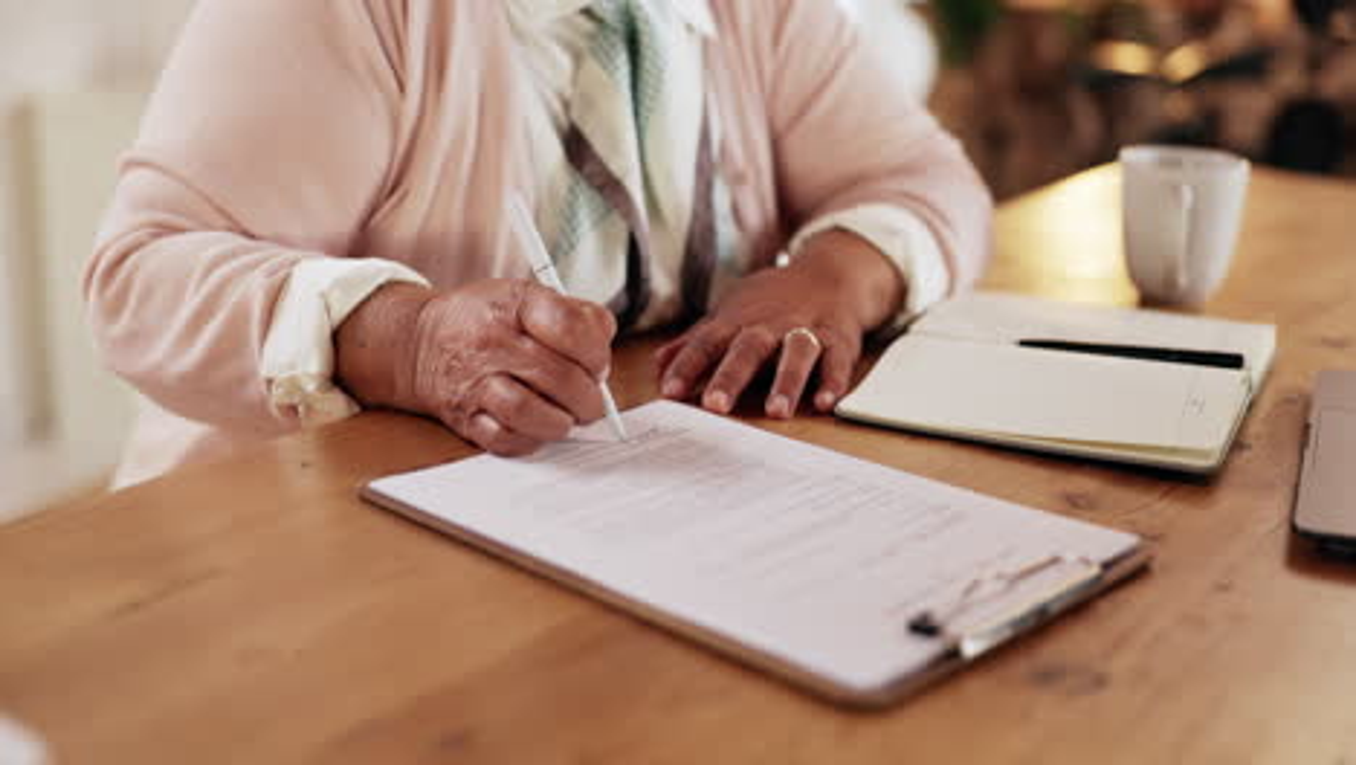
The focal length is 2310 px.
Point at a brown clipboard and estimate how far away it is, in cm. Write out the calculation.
Location: (780, 665)
Edges: (363, 496), (1145, 566)
Span in the image = √((1145 − 363)² + (566 − 496)²) = 785 px
Real span ≈ 34.7 cm
Distance = focal length × real span / span in the image = 2310 × 34.7 / 785 = 102.1 cm
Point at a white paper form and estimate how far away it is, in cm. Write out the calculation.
Location: (751, 537)
Edges: (375, 485), (1128, 549)
Span in the image = √((1128 − 375)² + (549 − 485)²) = 756 px
Real span ≈ 36.1 cm
Distance = focal length × real span / span in the image = 2310 × 36.1 / 756 = 110.3 cm
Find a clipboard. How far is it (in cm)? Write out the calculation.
Location: (763, 653)
Edges: (363, 496), (1134, 572)
Span in the image = √((1134 − 363)² + (572 − 496)²) = 775 px
Real span ≈ 34.2 cm
Distance = focal length × real span / span in the image = 2310 × 34.2 / 775 = 101.9 cm
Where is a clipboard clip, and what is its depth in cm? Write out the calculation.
Location: (1012, 612)
Edges: (919, 636), (1102, 569)
Span in the image = √((1102 − 919)² + (636 − 569)²) = 195 px
Real span ≈ 8.5 cm
Distance = focal length × real span / span in the image = 2310 × 8.5 / 195 = 100.7 cm
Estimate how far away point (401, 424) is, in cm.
127.4
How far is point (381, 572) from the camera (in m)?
1.067
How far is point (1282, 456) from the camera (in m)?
1.268
